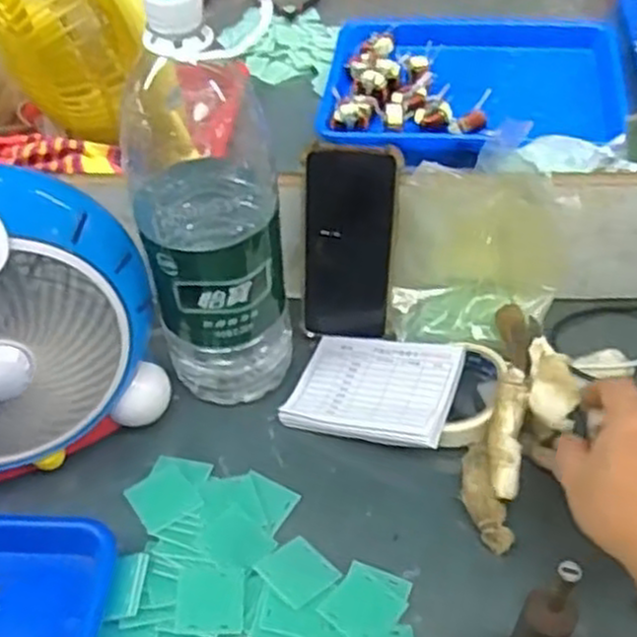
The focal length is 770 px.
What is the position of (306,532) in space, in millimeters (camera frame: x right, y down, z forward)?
(-9, 160, 559)

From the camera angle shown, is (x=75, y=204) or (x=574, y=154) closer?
(x=75, y=204)

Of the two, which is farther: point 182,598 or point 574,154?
point 574,154

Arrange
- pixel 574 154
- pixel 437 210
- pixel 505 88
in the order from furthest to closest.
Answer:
pixel 505 88 > pixel 574 154 > pixel 437 210

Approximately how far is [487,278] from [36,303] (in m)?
0.380

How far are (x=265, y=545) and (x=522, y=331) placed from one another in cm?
26.6

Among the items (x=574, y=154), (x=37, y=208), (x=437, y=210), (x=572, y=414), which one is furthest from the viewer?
(x=574, y=154)

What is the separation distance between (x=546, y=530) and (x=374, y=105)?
544 mm

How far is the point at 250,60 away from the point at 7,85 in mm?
298

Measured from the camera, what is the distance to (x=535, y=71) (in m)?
0.995

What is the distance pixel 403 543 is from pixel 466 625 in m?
0.072

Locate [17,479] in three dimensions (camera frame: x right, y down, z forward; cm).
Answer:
(-24.4, 13.1, 60.6)

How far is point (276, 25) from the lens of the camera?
106.5 cm

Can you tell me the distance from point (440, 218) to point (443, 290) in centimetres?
8.0

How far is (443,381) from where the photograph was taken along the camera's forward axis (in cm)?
61.3

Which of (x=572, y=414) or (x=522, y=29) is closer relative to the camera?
(x=572, y=414)

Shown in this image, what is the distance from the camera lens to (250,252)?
1.820 feet

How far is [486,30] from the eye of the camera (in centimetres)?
97.8

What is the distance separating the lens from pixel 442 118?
0.879 metres

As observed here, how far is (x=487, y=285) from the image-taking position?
25.98 inches

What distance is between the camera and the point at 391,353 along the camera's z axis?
64.8cm

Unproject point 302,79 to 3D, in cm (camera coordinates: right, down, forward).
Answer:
(-2.1, -29.6, 99.0)

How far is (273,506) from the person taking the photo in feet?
1.891
